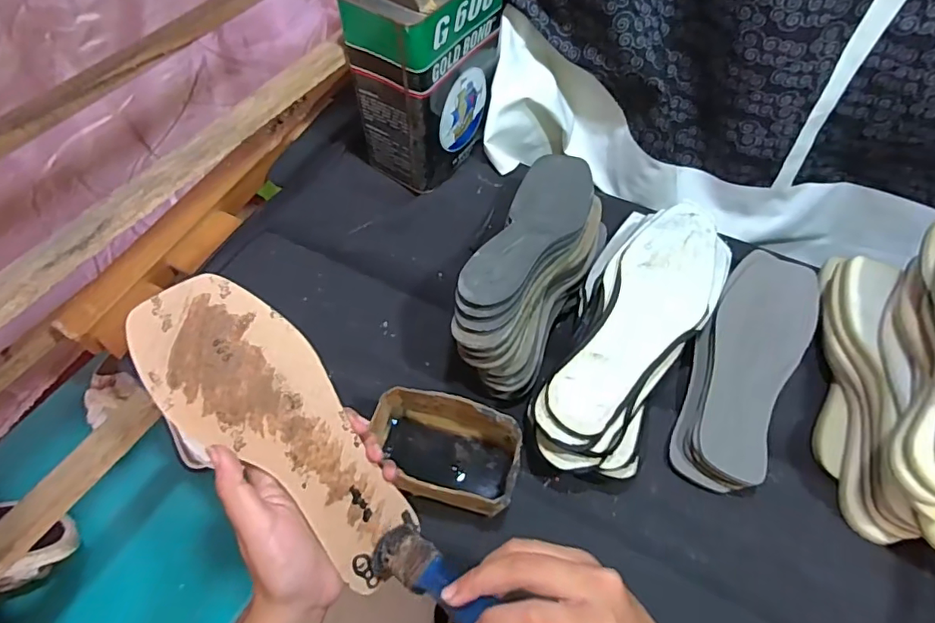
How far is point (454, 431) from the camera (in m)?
0.409
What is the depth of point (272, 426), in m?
0.323
